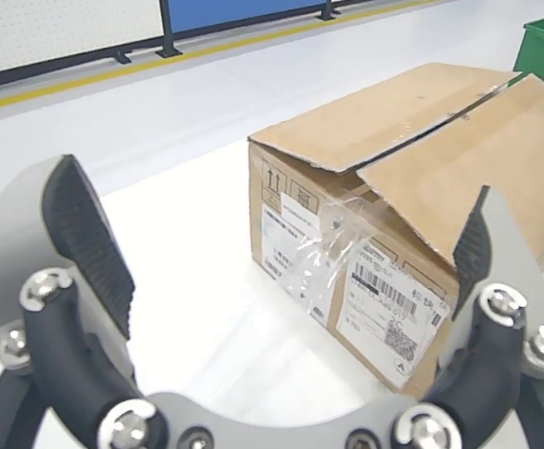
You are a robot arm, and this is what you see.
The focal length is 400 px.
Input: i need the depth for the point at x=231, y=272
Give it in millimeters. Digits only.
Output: 457
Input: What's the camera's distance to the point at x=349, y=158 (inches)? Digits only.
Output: 11.7
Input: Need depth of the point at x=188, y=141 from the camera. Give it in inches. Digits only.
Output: 68.5
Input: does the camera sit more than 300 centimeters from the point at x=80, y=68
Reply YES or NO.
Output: NO
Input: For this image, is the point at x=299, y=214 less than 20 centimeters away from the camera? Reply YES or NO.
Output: NO
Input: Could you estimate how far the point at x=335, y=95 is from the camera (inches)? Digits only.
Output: 81.8
